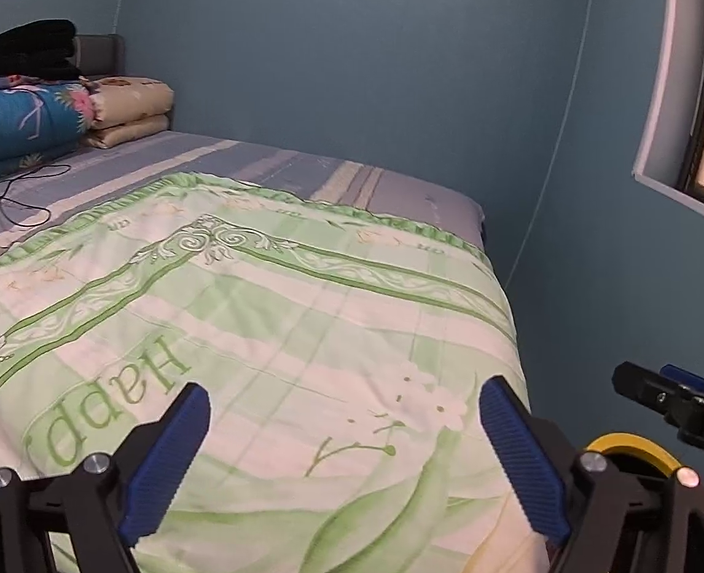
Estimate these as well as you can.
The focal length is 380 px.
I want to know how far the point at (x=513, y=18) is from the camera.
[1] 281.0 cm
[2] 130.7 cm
[2] 130.7 cm
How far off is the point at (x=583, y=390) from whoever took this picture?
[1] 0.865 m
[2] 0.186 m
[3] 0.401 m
[1] 0.865 m
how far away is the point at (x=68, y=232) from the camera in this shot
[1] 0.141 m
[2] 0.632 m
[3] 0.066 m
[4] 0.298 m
[2] 0.632 m
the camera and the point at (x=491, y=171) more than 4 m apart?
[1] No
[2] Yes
[1] No
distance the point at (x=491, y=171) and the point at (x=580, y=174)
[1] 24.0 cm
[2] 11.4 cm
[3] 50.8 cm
[3] 50.8 cm
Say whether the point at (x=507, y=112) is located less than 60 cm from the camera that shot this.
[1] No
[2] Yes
[1] No
